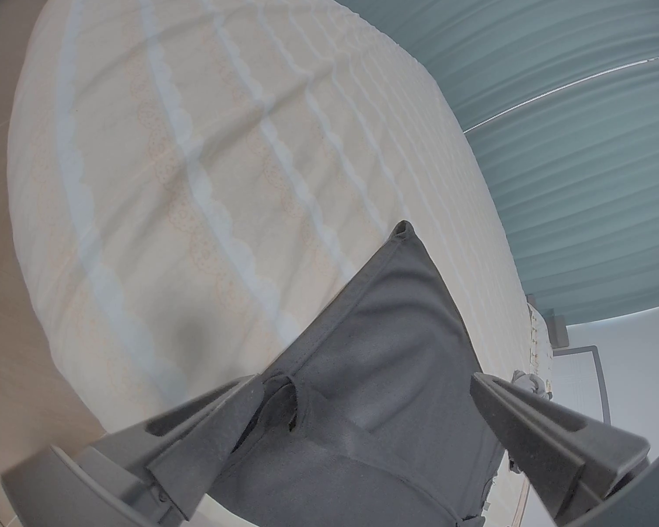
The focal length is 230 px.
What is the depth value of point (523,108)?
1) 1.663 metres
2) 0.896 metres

2

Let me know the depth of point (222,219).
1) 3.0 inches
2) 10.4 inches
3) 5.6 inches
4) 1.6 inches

3

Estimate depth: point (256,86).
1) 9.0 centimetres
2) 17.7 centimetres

2

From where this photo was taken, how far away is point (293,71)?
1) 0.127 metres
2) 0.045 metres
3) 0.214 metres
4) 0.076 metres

3

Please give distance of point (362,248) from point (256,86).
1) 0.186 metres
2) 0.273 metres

1

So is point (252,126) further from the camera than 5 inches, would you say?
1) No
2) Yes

2

